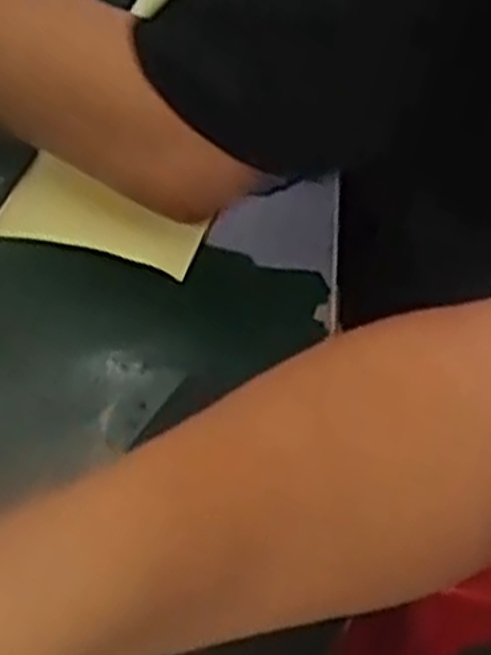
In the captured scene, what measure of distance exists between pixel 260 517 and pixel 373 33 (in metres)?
0.611

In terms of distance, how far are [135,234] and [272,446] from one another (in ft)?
0.672

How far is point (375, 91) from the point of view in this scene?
838 mm

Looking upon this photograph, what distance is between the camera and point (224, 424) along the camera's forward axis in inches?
12.33

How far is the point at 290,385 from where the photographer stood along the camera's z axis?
327 mm

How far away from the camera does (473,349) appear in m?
0.342

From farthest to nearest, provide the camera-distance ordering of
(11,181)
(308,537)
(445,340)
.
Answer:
(11,181) → (445,340) → (308,537)

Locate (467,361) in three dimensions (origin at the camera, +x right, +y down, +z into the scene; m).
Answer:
(0.073, 0.011, 0.339)

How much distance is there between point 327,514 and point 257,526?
2.5 centimetres

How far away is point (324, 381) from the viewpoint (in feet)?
1.079

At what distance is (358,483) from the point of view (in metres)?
0.324

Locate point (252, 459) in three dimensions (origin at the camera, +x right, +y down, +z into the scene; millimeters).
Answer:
(2, 39, 311)

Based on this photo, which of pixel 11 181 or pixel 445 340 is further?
pixel 11 181

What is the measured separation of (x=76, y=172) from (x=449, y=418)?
0.243 metres

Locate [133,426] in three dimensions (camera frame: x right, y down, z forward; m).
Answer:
(-0.046, 0.041, 0.448)

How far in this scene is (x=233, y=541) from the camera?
0.298m

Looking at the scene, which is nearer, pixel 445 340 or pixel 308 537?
pixel 308 537

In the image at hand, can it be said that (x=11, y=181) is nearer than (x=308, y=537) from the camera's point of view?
No

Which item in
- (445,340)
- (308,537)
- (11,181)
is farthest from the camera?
(11,181)

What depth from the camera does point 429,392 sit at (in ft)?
1.096

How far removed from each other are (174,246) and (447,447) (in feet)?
0.675

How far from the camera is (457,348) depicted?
0.342 meters
